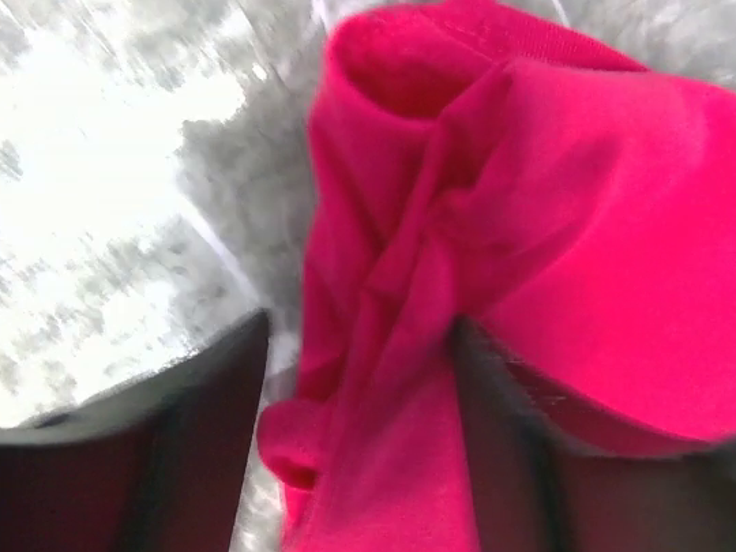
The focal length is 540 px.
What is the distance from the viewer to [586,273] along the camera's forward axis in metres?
0.13

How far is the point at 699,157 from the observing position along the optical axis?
0.402 ft

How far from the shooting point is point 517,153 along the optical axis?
116 millimetres

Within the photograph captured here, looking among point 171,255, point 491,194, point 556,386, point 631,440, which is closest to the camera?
point 631,440

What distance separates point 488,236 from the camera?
122mm

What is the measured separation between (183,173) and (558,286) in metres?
0.10

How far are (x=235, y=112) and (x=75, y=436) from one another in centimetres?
9.0

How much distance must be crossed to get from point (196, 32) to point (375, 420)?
0.10 meters

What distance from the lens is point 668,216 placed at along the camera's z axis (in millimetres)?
128

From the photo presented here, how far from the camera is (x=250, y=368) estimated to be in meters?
0.13

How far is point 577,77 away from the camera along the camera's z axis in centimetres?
11.2

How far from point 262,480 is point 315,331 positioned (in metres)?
0.06

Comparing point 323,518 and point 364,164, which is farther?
point 323,518

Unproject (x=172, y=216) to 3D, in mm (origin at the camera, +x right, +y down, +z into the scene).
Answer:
(-51, -16, 139)

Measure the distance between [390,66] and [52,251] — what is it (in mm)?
97

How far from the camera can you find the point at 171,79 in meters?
0.13

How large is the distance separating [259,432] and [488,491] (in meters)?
0.07

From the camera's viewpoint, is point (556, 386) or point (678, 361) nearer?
point (556, 386)

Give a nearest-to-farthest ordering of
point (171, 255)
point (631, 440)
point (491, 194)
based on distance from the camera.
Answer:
point (631, 440)
point (491, 194)
point (171, 255)

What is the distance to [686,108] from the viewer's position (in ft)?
0.39

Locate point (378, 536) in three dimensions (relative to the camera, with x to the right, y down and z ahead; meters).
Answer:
(0.003, 0.073, 0.151)

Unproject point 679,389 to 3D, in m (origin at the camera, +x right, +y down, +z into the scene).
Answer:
(0.088, 0.032, 0.148)

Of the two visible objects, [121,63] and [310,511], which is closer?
[121,63]
